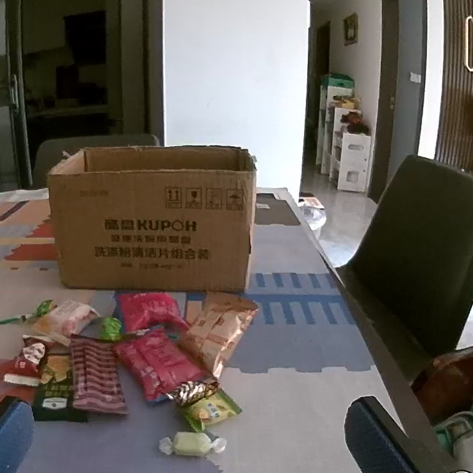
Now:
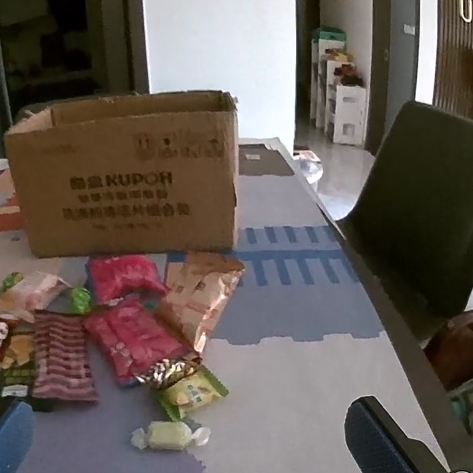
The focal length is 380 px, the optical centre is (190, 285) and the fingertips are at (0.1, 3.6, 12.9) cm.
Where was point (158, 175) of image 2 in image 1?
[184, 223]
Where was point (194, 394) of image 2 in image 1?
[213, 411]
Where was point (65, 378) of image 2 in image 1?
[100, 394]
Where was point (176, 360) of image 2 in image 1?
[198, 383]
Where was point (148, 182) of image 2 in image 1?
[175, 228]
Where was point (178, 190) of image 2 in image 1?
[200, 237]
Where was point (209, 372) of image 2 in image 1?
[225, 394]
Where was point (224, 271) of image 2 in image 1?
[240, 309]
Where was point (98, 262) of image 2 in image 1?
[127, 296]
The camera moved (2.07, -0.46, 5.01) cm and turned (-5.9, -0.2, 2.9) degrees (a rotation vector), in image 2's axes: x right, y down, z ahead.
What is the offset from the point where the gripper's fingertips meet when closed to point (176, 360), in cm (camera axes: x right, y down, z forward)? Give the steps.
Match in image 1: (198, 383)
Lens distortion: small
Without the rotation = (198, 383) rotated by (5.9, 0.2, -2.9) degrees = (203, 342)
Parallax in x = 203 - 176 = 27 px
Pixels from centre = 203 - 190 = 13 px
Depth = (focal length * move right - pixels from centre * move ahead) / parallax = (380 * 2.07 - 13 * 5.01) / 27 = (786.6 - 65.13) / 27 = 721.47 / 27 = 26.7 cm
Right of the camera = (x - centre x) * depth / focal length = (176 - 190) * 26.7 / 380 = -1.0 cm
Down from the camera = (y - centre y) * depth / focal length = (360 - 285) * 26.7 / 380 = 5.3 cm
From the fingertips = (right, down, depth) - fingertips = (-1.0, 5.3, 26.7) - (0.1, 3.6, 12.9) = (-1.1, 1.7, 13.8) cm
If I closed now, would that point be between the fingertips? no
